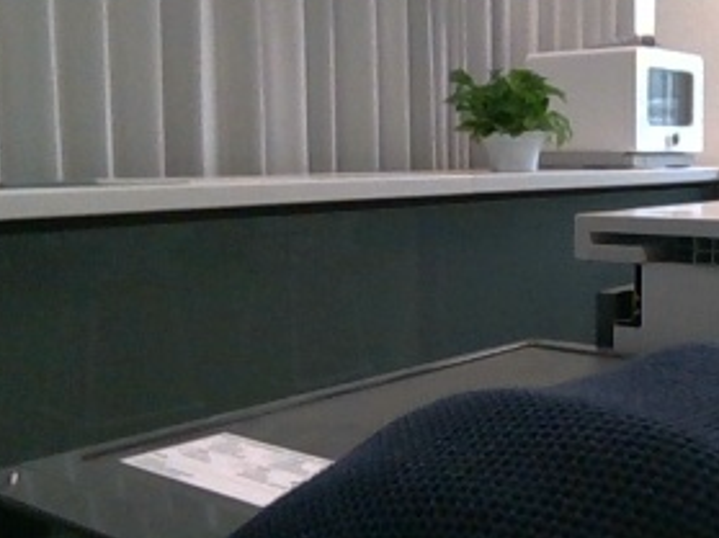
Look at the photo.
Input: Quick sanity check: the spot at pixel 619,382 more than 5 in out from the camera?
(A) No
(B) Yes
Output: (A)
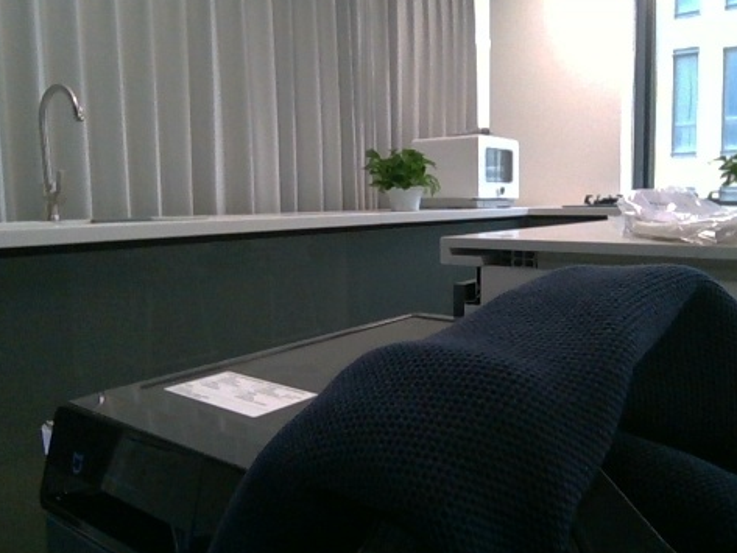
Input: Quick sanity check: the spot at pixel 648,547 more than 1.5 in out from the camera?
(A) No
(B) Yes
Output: (B)
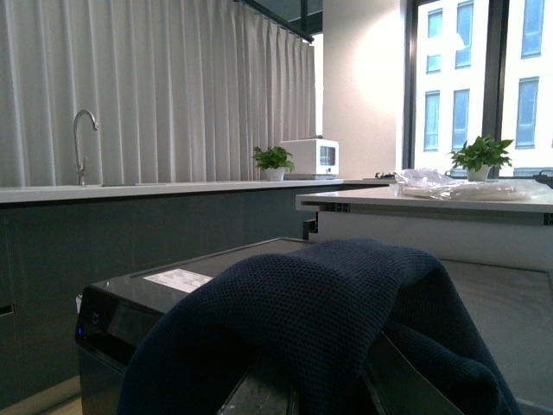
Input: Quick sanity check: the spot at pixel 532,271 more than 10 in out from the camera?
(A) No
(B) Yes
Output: (B)
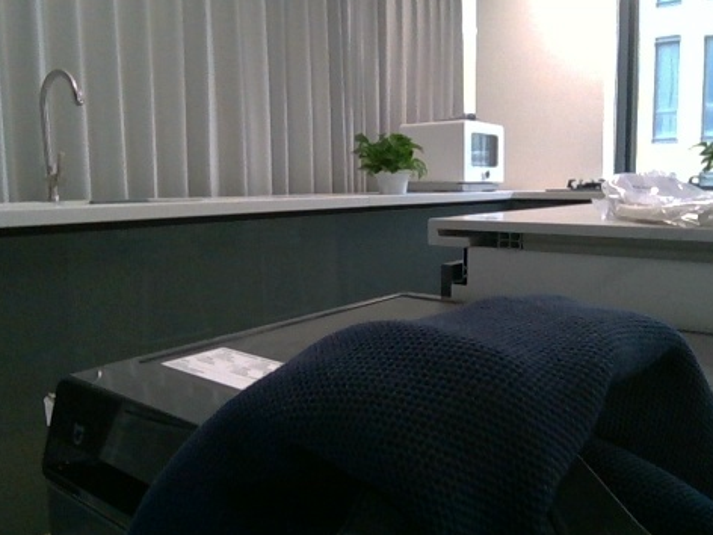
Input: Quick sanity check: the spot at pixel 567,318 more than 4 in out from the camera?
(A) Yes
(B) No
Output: (B)
